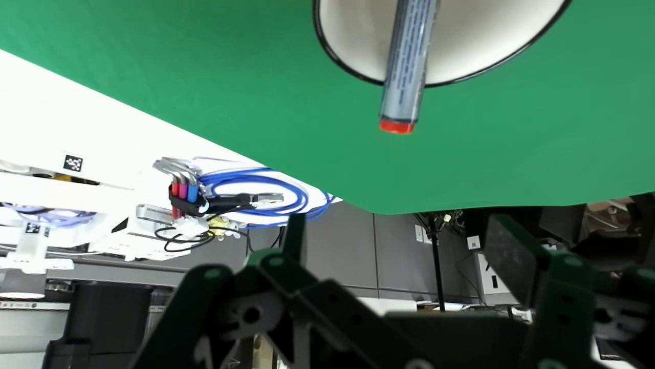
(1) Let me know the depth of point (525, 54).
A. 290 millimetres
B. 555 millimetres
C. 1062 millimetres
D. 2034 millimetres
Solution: A
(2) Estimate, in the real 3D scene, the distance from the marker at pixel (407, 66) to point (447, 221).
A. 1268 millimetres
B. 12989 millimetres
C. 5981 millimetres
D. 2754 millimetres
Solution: D
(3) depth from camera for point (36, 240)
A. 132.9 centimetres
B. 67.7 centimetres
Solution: B
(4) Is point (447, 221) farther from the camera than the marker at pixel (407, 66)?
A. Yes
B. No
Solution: A
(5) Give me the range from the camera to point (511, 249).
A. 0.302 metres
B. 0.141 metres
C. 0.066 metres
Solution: B
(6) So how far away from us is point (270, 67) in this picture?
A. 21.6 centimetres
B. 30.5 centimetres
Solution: B
